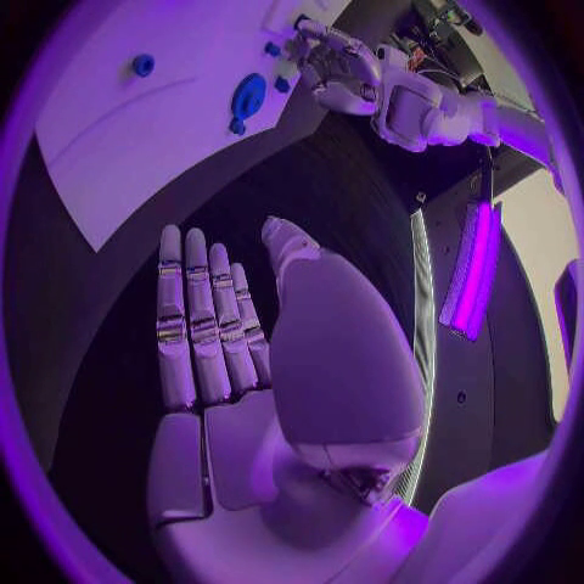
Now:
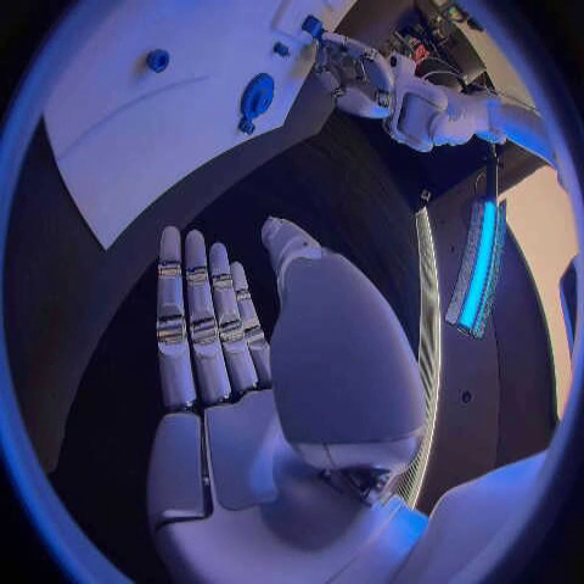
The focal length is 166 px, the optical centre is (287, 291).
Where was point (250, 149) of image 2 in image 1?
[242, 149]
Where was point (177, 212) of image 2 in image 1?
[166, 213]
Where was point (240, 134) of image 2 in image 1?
[231, 134]
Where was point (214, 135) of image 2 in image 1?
[205, 136]
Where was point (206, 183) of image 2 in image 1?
[197, 183]
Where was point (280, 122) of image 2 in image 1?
[273, 122]
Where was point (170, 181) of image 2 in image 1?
[161, 182]
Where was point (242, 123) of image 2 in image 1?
[233, 124]
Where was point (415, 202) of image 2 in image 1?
[410, 204]
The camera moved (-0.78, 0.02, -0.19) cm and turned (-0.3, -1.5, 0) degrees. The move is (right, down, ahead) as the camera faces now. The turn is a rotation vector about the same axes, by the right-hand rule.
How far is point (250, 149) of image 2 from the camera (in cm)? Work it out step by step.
Same point in image 1: (242, 149)
Lens distortion: too large to triangulate
Depth by eye: about 30.0 cm
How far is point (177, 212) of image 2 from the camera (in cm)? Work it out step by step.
Same point in image 1: (166, 213)
Lens distortion: too large to triangulate
Depth by eye: about 23.0 cm
